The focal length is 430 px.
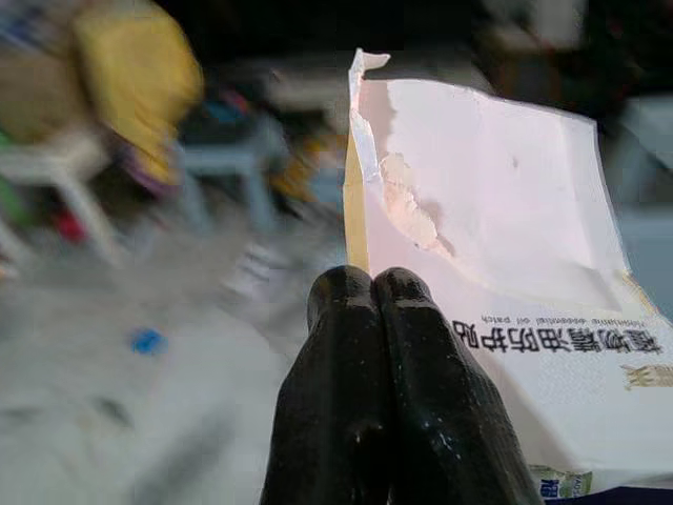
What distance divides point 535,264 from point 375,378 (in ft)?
0.366

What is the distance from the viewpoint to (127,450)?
2.957ft

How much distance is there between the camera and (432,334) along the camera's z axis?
0.222ft

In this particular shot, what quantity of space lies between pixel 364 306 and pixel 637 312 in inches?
4.31

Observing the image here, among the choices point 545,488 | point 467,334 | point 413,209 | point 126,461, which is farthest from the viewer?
point 126,461

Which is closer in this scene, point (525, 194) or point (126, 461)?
point (525, 194)

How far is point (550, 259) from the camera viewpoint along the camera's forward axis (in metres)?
0.156

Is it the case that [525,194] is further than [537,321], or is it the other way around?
[525,194]

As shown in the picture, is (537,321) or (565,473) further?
(537,321)

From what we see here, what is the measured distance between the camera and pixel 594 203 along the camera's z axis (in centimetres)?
17.7

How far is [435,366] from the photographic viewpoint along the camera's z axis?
6.2 centimetres

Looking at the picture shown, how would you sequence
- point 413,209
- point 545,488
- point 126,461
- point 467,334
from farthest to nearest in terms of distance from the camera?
point 126,461, point 413,209, point 467,334, point 545,488

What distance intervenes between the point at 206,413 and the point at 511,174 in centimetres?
94.0

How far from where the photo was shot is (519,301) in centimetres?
12.8

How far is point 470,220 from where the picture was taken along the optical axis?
154 millimetres

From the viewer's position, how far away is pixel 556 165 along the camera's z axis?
0.588 feet

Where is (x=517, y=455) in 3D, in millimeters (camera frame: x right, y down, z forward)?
(24, 28, 57)

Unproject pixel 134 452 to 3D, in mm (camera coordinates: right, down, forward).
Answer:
(-438, 430, 897)

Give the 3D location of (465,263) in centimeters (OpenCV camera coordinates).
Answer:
(4.0, 0.4, 13.8)

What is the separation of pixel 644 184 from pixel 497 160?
39.30 inches

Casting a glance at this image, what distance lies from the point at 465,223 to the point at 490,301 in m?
0.036

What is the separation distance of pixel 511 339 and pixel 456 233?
44 millimetres

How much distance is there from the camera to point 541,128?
0.184 meters
